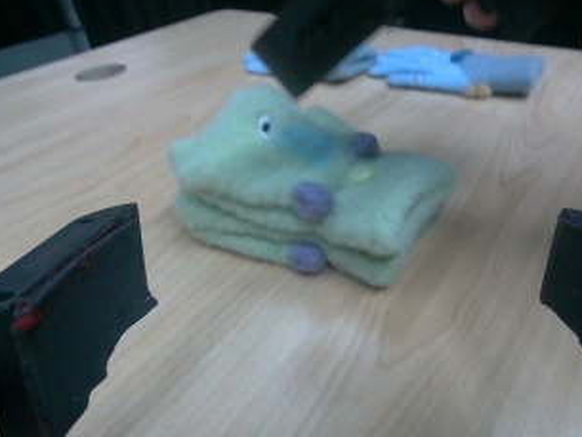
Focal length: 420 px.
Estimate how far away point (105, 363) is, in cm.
7.7
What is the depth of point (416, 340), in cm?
14.8
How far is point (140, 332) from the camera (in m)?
0.158
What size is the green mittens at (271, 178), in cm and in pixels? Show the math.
Real size ≈ 11.0 cm
Endpoints: (177, 141), (417, 236)
Size in the image = √((417 - 177)² + (236 - 141)²) = 258 px
